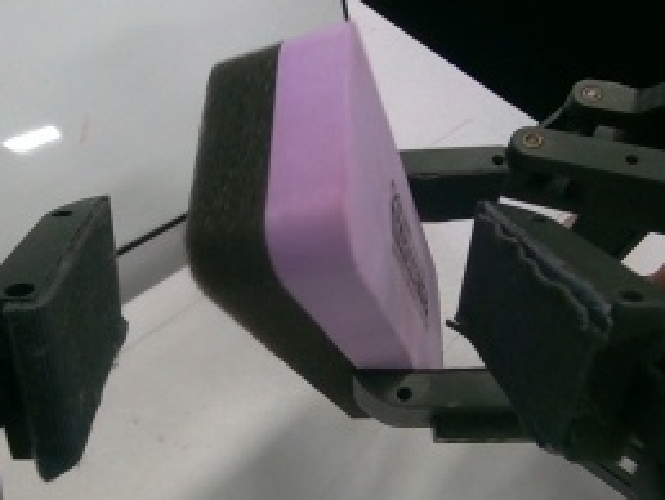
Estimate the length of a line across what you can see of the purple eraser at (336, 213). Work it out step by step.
Actual size ~ 6.8 cm
Edges: (283, 45), (385, 367)
Size in pixels = sqrt((385 - 283)**2 + (367 - 45)**2) = 338 px
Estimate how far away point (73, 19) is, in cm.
18.8
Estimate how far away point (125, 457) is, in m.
0.195
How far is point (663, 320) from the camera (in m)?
0.073
